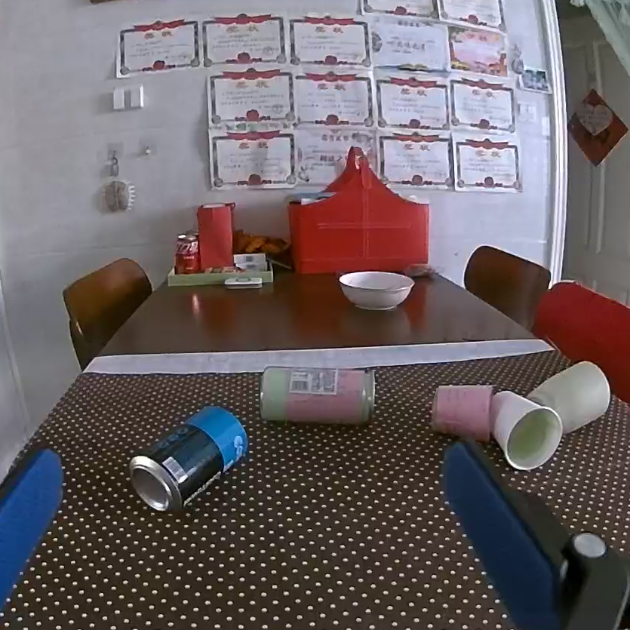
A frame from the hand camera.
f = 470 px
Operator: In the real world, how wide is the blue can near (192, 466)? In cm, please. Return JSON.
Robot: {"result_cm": 6.6}
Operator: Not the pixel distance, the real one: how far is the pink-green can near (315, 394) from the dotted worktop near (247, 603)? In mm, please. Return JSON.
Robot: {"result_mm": 275}
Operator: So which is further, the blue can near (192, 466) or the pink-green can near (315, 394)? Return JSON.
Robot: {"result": "pink-green can"}
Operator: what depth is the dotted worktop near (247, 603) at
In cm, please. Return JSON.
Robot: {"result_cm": 31.3}
